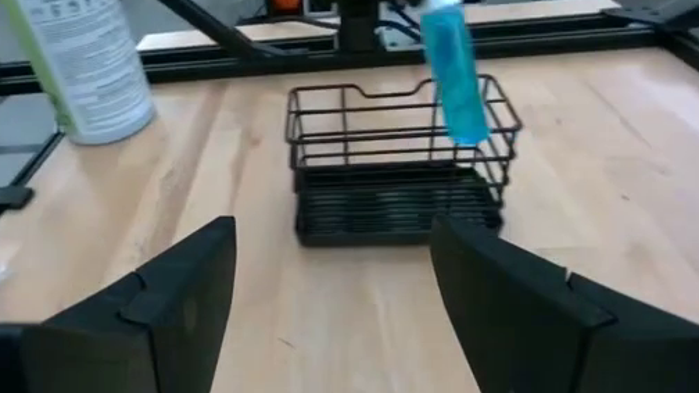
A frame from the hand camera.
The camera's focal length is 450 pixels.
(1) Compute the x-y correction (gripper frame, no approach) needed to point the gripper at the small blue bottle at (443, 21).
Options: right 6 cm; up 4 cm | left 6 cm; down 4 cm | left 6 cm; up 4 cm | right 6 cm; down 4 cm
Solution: right 6 cm; up 4 cm
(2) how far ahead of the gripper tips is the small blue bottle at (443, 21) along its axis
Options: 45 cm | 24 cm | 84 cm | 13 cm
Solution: 13 cm
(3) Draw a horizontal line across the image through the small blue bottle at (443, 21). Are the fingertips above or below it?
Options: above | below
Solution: below
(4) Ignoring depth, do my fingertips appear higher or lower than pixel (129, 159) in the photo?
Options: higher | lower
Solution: lower
